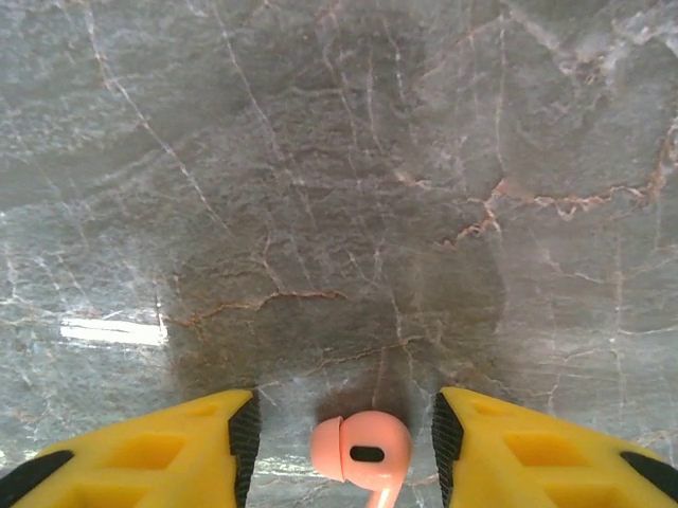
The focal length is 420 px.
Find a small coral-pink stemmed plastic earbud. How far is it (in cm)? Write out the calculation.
Position in the image: (363, 450)
Edges: (311, 459), (409, 459)
Size in the image = 409 - 311 = 98 px
True size ~ 2.1 cm
Distance from the camera = focal length * true size / size in the image = 420 * 2.1 / 98 = 9.0 cm
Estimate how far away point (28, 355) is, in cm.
8.6
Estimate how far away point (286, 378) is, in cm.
9.0
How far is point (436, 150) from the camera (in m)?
0.073
